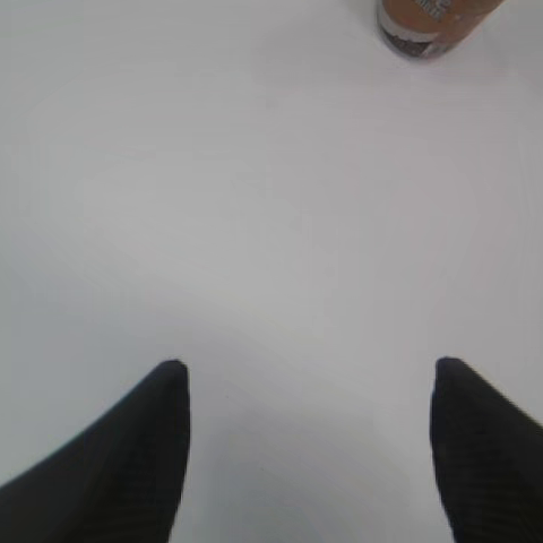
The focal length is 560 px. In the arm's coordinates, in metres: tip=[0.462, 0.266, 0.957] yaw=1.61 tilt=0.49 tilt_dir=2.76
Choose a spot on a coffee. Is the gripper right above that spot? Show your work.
Coffee: at (431, 27)
Spot straight below the gripper: (233, 338)
Gap right in the picture ≈ 0.098 m
Gap up in the picture ≈ 0.164 m
Picture right, in the arm's axes = (cos(yaw), sin(yaw)) = (cos(1.61), sin(1.61)) = (-0.039, 0.999)
Picture up, in the arm's axes = (-sin(yaw), cos(yaw)) = (-0.999, -0.039)
Move = gap right × picture right + gap up × picture up = 0.098 × (-0.039, 0.999) + 0.164 × (-0.999, -0.039) = (-0.168, 0.092) m
Target = tip + move = (0.462, 0.266) + (-0.168, 0.092) = (0.294, 0.358) m
Distance to move = √((-0.168)² + 0.092²) = 0.192 m
Lined up (within 0.02 m)? 0.192 ≥ 0.02, so no
